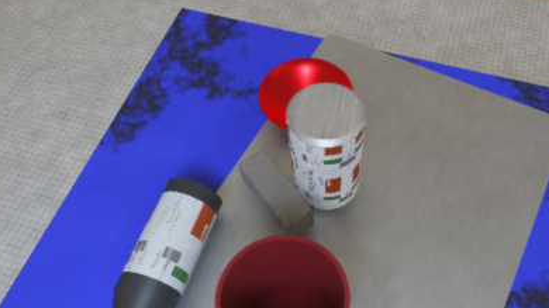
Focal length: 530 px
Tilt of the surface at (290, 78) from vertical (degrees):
51°
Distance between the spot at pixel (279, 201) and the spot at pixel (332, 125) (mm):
104 millimetres
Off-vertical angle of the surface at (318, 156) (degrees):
0°
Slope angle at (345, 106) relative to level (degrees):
0°
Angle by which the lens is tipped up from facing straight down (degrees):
33°
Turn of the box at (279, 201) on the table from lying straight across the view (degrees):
56°
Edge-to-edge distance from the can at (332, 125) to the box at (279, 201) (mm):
5 millimetres
